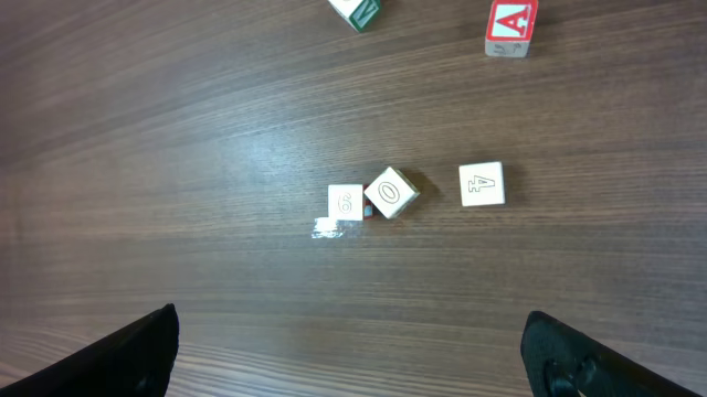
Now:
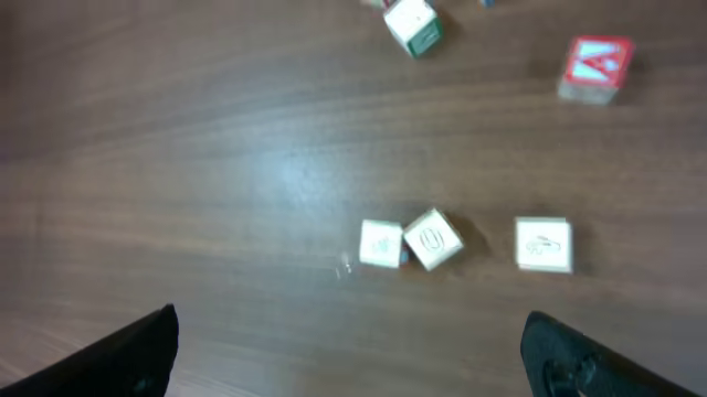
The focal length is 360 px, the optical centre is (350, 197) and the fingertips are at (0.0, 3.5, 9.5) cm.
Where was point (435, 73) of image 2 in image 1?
[379, 43]
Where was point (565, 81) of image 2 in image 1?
[487, 40]
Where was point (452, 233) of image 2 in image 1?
[405, 184]
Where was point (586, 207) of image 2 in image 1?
[516, 149]
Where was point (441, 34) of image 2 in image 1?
[379, 6]
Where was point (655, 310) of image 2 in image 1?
[576, 226]
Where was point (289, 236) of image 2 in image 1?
[264, 209]
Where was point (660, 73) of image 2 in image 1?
[566, 25]
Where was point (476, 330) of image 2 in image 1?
[436, 266]
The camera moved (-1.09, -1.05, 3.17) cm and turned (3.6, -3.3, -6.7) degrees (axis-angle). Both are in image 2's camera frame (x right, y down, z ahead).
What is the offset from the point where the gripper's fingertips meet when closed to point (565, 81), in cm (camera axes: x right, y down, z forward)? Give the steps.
Same point in image 1: (487, 40)
Lens distortion: small
With the camera's turn undone = (487, 40) rotated by (-3.6, 3.3, 6.7) degrees = (524, 81)
Parallax in x = 524 - 565 = -41 px
Pixels from centre = 524 - 350 = 174 px
Depth = (focal length * move right - pixels from centre * move ahead) / parallax = (360 * (-1.09) - 174 * 3.17) / (-41) = (-392.4 - 551.58) / (-41) = -943.98 / (-41) = 23.0 cm
Right of the camera: about 13.9 cm
Down from the camera: about -7.5 cm
From the fingertips = (right, down, depth) - fingertips = (13.9, -7.5, 23.0) - (0.0, 3.5, 9.5) = (13.9, -11.0, 13.5) cm
Between the fingers? no
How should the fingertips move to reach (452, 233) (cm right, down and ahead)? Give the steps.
Same point in image 1: (405, 184)
Lens distortion: small
With the camera's turn undone = (405, 184) rotated by (-3.6, 3.3, 6.7) degrees = (426, 214)
Parallax in x = 426 - 452 = -26 px
Pixels from centre = 426 - 350 = 76 px
Depth = (focal length * move right - pixels from centre * move ahead) / parallax = (360 * (-1.09) - 76 * 3.17) / (-26) = (-392.4 - 240.92) / (-26) = -633.32 / (-26) = 24.4 cm
Right of the camera = (x - centre x) * depth / focal length = (452 - 350) * 24.4 / 360 = 6.9 cm
Down from the camera = (y - centre y) * depth / focal length = (233 - 197) * 24.4 / 360 = 2.4 cm
From the fingertips = (right, down, depth) - fingertips = (6.9, 2.4, 24.4) - (0.0, 3.5, 9.5) = (6.9, -1.1, 14.9) cm
Between the fingers? no
